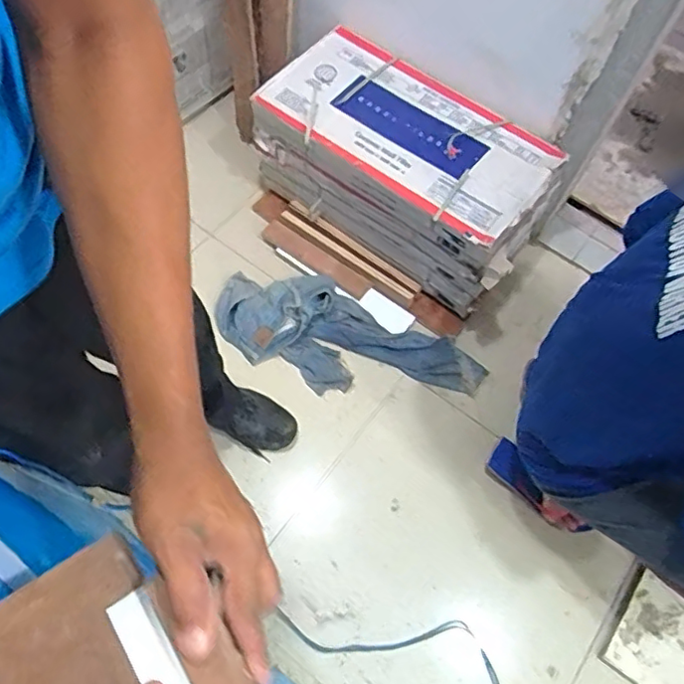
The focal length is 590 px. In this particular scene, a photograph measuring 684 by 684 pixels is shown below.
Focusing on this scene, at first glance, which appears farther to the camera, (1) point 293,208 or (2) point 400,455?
(1) point 293,208

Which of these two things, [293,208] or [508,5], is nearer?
[508,5]

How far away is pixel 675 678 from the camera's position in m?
1.073

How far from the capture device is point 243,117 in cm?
148.3

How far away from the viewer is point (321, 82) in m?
1.290

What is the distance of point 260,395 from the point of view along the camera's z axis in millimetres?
1282

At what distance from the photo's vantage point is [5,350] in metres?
0.506

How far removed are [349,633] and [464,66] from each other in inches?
46.28

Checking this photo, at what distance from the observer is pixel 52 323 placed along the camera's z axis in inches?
21.00

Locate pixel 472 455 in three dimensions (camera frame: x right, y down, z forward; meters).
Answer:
(0.280, 0.243, 1.260)

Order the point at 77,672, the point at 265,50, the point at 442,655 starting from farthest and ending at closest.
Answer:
the point at 265,50
the point at 442,655
the point at 77,672

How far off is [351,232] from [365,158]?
0.219m

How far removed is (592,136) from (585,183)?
397 millimetres

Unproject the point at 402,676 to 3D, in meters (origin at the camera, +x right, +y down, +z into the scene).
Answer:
(0.110, 0.611, 1.077)

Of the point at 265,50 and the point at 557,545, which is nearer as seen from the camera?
the point at 557,545

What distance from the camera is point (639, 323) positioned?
0.719 meters

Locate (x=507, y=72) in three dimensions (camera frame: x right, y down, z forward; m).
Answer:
(0.341, -0.555, 1.212)

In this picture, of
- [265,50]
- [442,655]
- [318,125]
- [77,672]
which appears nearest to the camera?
[77,672]

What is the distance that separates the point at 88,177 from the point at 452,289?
3.412 feet

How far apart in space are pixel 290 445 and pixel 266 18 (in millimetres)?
951

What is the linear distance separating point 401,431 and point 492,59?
804 mm

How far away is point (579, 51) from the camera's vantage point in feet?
3.487

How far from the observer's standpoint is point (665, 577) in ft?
2.899
